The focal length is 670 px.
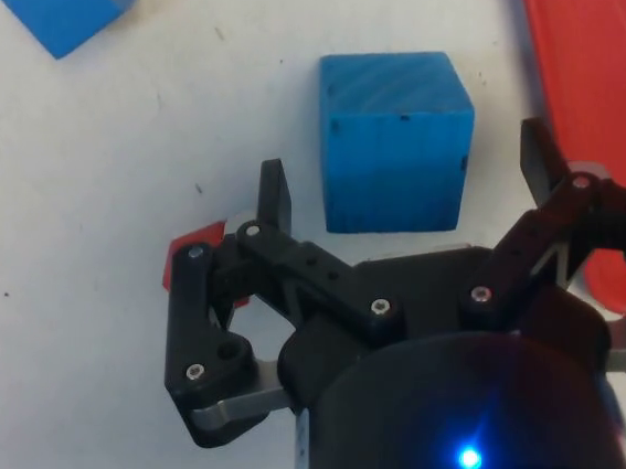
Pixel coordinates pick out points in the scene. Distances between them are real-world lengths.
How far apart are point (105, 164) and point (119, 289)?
0.071 meters

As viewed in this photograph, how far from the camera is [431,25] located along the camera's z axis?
256 mm

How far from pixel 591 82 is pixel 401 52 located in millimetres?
77

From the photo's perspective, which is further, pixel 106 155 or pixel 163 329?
pixel 163 329

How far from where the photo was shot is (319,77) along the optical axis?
0.261 meters

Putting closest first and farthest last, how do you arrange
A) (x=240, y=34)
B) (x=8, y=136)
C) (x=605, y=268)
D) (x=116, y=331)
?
(x=240, y=34)
(x=8, y=136)
(x=605, y=268)
(x=116, y=331)

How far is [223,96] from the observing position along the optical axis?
269mm

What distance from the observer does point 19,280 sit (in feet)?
1.058

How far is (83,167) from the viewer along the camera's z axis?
28.6cm

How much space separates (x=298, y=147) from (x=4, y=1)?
120 millimetres

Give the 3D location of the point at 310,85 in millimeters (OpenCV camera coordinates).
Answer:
(-1, -59, 268)

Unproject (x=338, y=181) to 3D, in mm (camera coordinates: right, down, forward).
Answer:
(9, -19, 236)

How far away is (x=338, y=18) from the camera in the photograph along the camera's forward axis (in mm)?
252

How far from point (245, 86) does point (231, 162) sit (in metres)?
0.036

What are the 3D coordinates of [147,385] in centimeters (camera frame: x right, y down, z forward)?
(-9.2, 8.4, 37.1)

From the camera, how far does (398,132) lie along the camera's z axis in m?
0.225

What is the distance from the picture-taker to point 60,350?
352mm

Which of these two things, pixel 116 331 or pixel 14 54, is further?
pixel 116 331

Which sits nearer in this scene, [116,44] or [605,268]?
[116,44]

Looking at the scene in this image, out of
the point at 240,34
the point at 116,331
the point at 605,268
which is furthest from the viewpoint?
the point at 116,331

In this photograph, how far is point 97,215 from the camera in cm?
30.1

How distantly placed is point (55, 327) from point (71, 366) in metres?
0.030

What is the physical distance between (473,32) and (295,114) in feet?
0.247
